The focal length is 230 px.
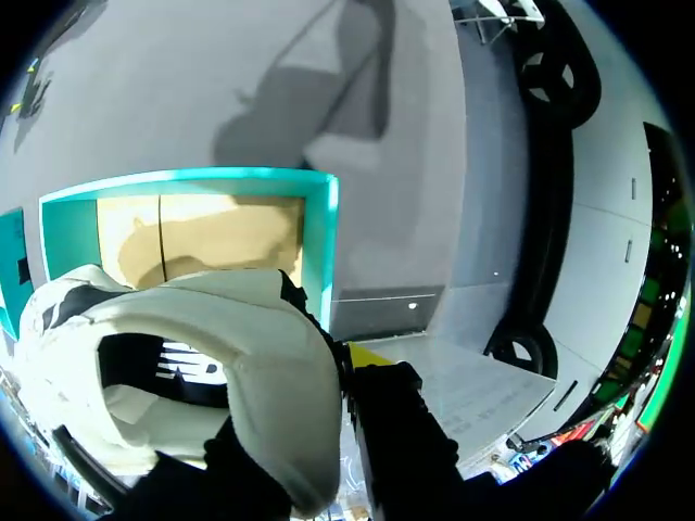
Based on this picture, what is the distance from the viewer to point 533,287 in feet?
5.518

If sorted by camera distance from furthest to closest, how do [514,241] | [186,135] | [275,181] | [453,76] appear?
[514,241] → [453,76] → [186,135] → [275,181]

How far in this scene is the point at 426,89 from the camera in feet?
0.988

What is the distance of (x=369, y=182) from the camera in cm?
32.4

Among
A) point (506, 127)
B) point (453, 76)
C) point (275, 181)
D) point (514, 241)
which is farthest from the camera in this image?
point (514, 241)

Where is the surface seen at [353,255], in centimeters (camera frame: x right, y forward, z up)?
(2.3, 34.8, 0.4)

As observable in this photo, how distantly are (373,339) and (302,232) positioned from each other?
9.27 inches

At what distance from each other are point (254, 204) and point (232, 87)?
183 mm

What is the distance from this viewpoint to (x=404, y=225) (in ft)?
1.173

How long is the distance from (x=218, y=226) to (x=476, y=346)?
7.429 ft

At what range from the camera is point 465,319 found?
1596 mm

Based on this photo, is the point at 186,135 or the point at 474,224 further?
the point at 474,224

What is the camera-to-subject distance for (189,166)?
251 millimetres

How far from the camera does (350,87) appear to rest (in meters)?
0.275

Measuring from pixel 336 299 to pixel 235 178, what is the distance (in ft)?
0.819

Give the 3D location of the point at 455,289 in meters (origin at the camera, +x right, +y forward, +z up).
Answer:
(0.825, 1.462, -0.217)

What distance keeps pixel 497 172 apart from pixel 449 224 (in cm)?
146.5

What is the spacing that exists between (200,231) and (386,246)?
278 millimetres

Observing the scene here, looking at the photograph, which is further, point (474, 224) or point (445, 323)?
point (445, 323)

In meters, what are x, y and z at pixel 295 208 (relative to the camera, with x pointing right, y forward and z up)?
(-0.057, 0.302, 0.067)

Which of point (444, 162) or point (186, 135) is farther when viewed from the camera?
point (444, 162)

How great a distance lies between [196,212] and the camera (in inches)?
10.43

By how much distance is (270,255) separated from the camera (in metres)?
0.310
